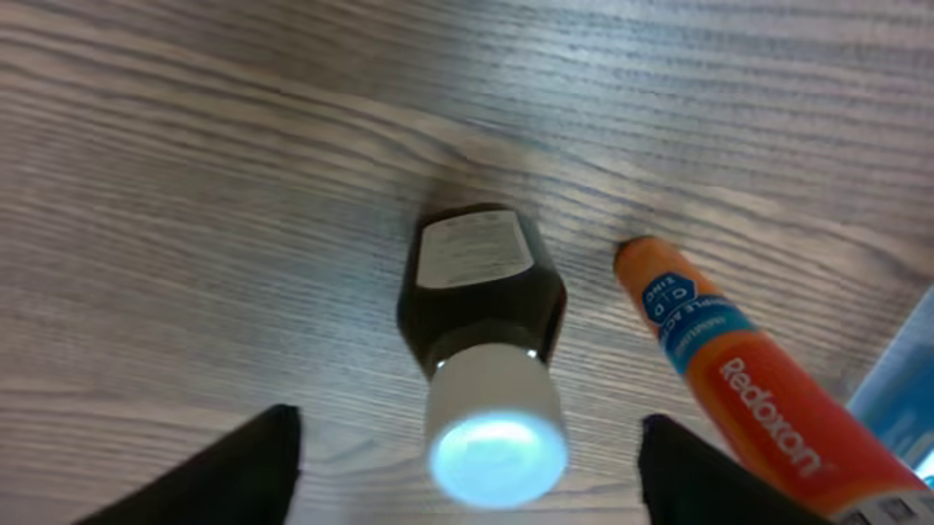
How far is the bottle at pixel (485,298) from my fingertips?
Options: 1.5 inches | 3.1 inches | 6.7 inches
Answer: 1.5 inches
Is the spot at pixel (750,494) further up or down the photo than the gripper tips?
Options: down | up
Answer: down
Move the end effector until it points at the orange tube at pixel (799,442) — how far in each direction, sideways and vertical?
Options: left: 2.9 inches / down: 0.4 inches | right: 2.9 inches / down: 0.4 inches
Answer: right: 2.9 inches / down: 0.4 inches
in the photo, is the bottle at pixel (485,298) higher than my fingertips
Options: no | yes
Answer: yes
